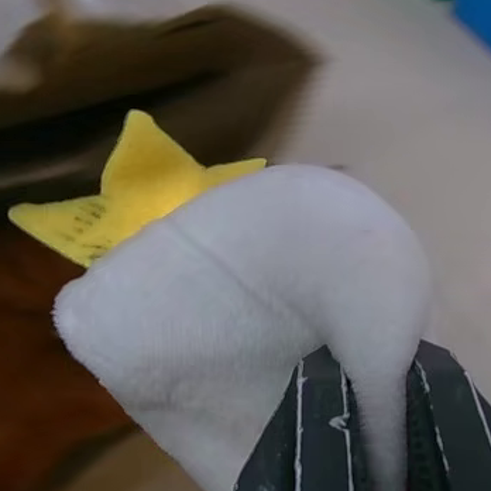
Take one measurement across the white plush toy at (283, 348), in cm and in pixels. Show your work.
True size: about 6.2 cm
Endpoints: (171, 455), (410, 229)
Size in the image = sqrt((410 - 171)^2 + (455 - 229)^2) = 329 px
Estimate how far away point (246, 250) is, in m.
0.10
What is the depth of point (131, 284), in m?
0.10
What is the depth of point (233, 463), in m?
0.10
